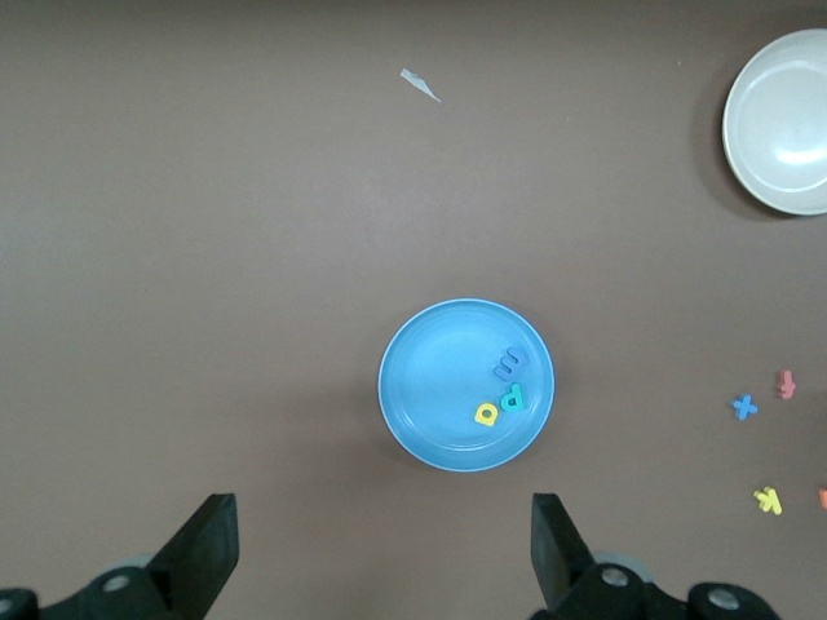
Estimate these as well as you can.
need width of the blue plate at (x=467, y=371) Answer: roughly 0.196 m
